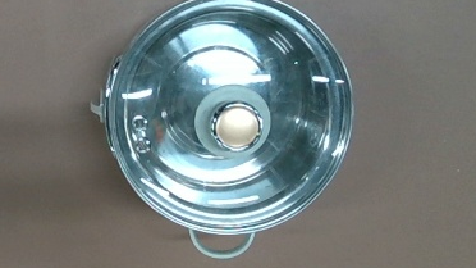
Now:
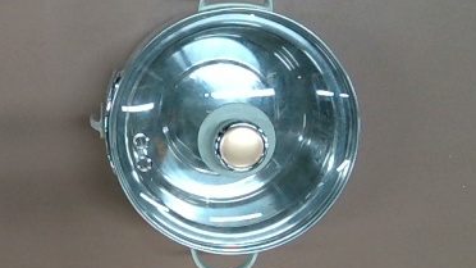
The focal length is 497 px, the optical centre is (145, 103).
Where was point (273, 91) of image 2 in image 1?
[269, 77]
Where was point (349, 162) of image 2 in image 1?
[344, 143]
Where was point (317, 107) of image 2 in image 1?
[313, 91]
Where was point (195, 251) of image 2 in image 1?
[193, 232]
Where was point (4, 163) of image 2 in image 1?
[6, 150]
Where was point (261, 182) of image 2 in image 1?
[258, 166]
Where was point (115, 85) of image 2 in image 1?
[114, 70]
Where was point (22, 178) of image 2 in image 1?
[24, 165]
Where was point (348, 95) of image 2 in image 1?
[343, 80]
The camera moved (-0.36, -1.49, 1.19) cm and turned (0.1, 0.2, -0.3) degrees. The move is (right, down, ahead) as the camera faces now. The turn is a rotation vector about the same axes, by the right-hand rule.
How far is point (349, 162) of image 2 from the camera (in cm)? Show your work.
Same point in image 1: (344, 143)
Lens distortion: small
Corrected for the turn = (344, 143) rotated by (-0.1, -0.2, 0.3) degrees = (342, 145)
Shift in y = 145 - 162 = -17 px
Pixels from centre = 145 - 103 = 42 px
Depth = (focal length × move down - pixels from centre × move ahead) / shift = (497 × (-1.49) - 42 × 1.19) / (-17) = (-740.53 - 49.98) / (-17) = -790.51 / (-17) = 46.5 cm
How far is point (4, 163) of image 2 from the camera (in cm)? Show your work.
Same point in image 1: (6, 150)
Lens distortion: small
Corrected for the turn = (6, 150) rotated by (-0.1, -0.2, 0.3) degrees = (4, 150)
Shift in y = 150 - 163 = -13 px
Pixels from centre = 150 - 103 = 47 px
Depth = (focal length × move down - pixels from centre × move ahead) / shift = (497 × (-1.49) - 47 × 1.19) / (-13) = (-740.53 - 55.93) / (-13) = -796.46 / (-13) = 61.3 cm
